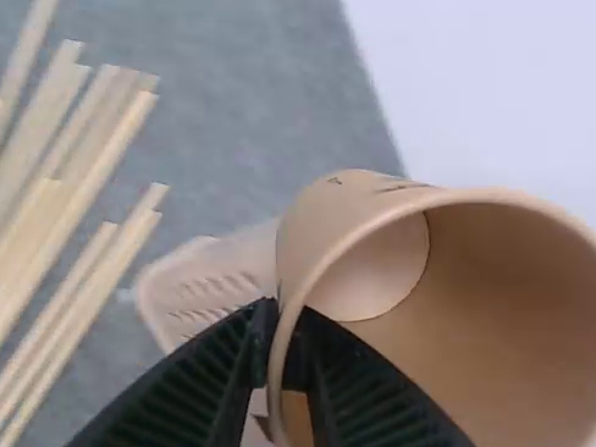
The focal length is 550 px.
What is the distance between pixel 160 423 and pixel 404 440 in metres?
0.039

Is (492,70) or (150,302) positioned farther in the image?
(492,70)

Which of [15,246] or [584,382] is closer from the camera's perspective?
[584,382]

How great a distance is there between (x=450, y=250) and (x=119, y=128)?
244mm

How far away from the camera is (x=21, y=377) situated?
0.300 meters

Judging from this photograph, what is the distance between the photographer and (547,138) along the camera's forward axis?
1.411ft

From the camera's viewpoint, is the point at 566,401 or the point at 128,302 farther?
the point at 128,302

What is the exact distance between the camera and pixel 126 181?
35.4 centimetres

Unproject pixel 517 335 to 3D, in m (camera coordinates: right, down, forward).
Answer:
(0.065, 0.033, 0.162)

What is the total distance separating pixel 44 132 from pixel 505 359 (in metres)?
0.282

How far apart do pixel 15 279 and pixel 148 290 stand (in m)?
0.073

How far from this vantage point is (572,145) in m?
0.419

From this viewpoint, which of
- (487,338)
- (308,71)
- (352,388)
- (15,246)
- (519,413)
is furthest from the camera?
(308,71)

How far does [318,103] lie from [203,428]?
40.3 cm

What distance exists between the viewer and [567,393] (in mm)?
143

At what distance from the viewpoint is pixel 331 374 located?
0.106m

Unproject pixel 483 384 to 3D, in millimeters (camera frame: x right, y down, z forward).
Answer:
(56, 48, 163)

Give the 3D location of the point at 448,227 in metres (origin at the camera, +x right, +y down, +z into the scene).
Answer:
(0.052, 0.001, 0.187)

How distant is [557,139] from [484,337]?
310mm

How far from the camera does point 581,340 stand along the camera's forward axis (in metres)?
0.142

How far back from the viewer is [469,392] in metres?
0.164

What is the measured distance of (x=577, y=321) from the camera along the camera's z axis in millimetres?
143

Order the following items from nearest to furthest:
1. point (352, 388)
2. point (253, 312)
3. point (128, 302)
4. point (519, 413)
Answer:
point (352, 388), point (253, 312), point (519, 413), point (128, 302)
